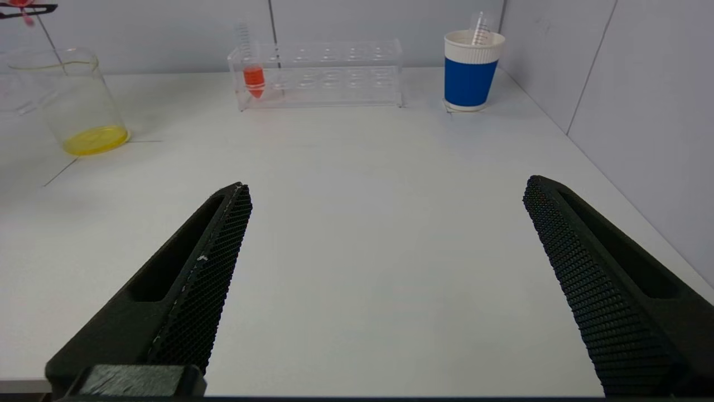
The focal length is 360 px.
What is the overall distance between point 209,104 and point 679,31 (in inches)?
21.52

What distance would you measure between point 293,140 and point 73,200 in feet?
0.77

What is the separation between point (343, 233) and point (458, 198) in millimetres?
119

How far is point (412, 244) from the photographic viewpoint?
0.30 metres

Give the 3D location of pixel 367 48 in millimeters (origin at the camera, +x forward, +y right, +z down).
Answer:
(654, 15, -284)

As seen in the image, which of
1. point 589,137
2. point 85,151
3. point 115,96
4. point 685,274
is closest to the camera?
point 685,274

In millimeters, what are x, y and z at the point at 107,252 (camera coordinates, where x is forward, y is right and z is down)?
(304, -213, 39)

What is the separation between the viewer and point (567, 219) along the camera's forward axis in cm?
9.9

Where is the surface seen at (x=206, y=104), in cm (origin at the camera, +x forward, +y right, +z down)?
(54.6, -23.1, -15.3)

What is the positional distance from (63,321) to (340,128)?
33.8 centimetres

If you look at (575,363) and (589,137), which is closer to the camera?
(575,363)

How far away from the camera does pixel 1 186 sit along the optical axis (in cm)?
38.6

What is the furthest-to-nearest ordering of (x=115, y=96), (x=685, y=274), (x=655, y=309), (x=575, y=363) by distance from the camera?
(x=115, y=96), (x=685, y=274), (x=575, y=363), (x=655, y=309)

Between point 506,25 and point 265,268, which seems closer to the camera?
point 265,268

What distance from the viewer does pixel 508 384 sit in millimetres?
211

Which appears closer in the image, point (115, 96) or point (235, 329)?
point (235, 329)

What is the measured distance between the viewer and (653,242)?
0.987 ft

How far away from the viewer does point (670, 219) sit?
300 millimetres

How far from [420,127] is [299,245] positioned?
9.78 inches

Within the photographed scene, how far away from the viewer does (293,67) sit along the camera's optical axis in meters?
0.67

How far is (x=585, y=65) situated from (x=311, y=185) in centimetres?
33.6

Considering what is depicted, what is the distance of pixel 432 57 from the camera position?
0.67m

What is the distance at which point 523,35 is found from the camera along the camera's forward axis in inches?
21.99
